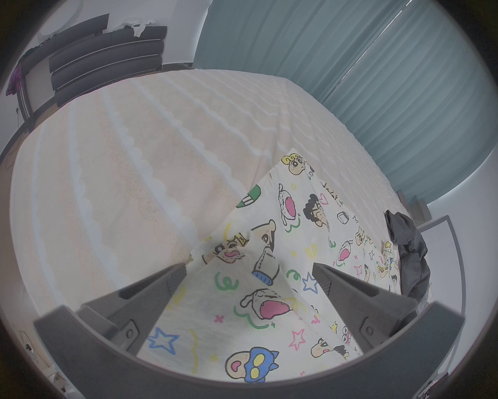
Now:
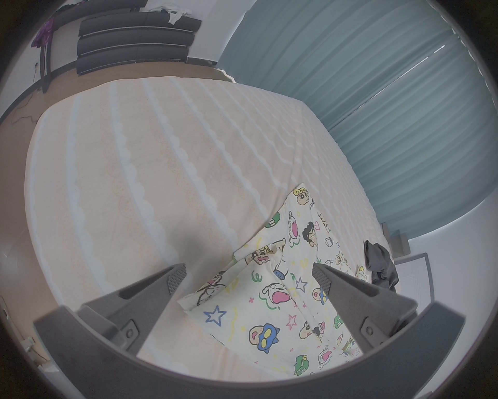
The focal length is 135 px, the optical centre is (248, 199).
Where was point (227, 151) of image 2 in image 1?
[185, 128]
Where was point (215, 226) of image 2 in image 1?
[162, 215]
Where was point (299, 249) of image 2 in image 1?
[302, 233]
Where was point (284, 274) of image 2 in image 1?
[271, 277]
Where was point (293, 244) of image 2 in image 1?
[291, 227]
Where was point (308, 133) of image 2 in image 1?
[295, 103]
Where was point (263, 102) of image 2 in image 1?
[236, 80]
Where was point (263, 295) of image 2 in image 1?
[242, 309]
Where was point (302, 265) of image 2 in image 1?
[309, 254]
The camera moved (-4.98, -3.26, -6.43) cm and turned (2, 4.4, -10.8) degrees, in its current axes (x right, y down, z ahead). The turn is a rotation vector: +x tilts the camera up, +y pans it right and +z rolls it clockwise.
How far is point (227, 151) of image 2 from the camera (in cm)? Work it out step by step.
In image 1: (185, 128)
Lens distortion: too large to triangulate
Estimated depth ≈ 24.1 cm
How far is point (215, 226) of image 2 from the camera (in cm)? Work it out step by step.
In image 1: (162, 215)
Lens distortion: too large to triangulate
Estimated depth ≈ 17.4 cm
